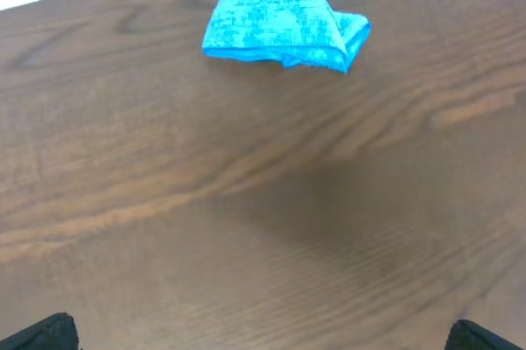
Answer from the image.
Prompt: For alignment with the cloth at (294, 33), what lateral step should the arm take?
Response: Measured sideways from the fingers, the position of the cloth at (294, 33) is 3.4 centimeters right.

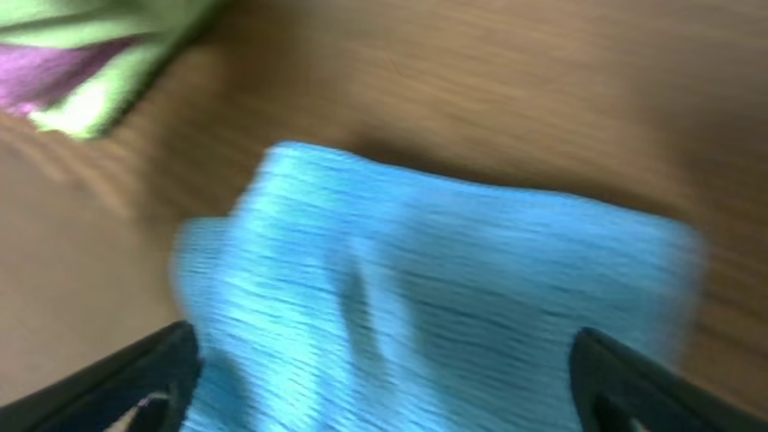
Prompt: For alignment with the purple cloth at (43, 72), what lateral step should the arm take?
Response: Measured sideways from the fingers, the position of the purple cloth at (43, 72) is 18.4 centimeters left.

